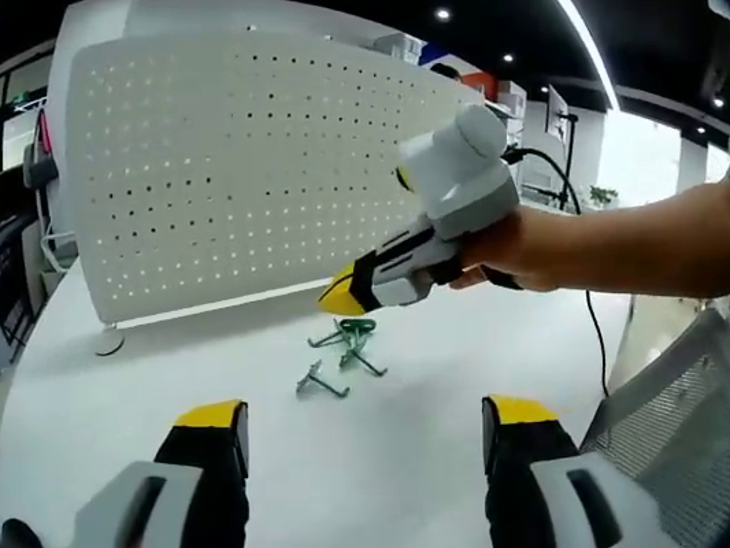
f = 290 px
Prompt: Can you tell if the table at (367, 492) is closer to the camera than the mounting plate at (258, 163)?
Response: Yes.

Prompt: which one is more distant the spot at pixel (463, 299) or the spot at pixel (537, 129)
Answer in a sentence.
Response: The spot at pixel (537, 129) is further away.

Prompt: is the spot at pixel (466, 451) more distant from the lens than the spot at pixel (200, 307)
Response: No.

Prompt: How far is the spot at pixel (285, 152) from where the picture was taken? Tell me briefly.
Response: 13.4 inches, roughly.

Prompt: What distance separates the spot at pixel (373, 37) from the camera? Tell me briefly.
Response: Roughly 99.0 inches from the viewpoint.

